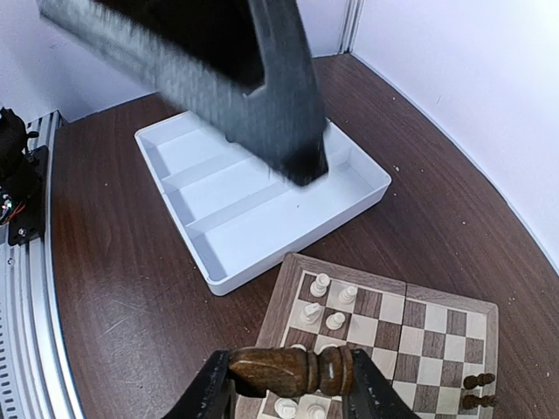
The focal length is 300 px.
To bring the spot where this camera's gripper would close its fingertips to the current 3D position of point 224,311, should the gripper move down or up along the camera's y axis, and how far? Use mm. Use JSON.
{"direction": "down", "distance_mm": 59}

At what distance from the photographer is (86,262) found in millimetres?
316

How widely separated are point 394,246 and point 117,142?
45.9cm

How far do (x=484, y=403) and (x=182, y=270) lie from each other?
364 millimetres

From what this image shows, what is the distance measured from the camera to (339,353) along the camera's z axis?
8.1cm

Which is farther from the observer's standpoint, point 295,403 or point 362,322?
point 362,322

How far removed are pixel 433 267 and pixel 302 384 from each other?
1.119 feet

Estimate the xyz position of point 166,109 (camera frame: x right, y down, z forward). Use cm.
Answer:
(-21.3, -17.7, 49.1)

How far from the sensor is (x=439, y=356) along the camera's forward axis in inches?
10.39

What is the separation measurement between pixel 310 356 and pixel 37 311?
0.38m

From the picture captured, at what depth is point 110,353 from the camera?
0.851 ft

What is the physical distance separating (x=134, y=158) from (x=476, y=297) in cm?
54.1

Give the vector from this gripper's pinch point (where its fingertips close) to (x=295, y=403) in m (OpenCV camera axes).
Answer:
(0.009, 0.128, 0.142)

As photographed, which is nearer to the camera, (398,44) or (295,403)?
(295,403)

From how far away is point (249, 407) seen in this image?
0.756ft

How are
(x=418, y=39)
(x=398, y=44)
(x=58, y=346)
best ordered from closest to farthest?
1. (x=58, y=346)
2. (x=418, y=39)
3. (x=398, y=44)

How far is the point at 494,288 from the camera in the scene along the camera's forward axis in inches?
13.40

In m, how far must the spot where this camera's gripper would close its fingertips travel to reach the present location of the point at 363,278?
0.24

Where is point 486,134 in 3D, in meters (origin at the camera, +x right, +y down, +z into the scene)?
(0.387, -0.137, 0.462)

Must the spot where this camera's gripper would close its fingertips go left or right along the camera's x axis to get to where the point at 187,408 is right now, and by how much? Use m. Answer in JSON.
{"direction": "left", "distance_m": 0.025}

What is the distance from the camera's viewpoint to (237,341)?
0.29 metres

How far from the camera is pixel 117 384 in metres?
0.24

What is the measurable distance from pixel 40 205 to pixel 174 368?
1.027 ft

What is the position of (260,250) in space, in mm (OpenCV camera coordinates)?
(-27, 52, 348)

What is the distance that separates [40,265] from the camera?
301 millimetres

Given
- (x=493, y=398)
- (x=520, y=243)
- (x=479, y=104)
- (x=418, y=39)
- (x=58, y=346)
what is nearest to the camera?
(x=493, y=398)

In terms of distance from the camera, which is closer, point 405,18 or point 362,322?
point 362,322
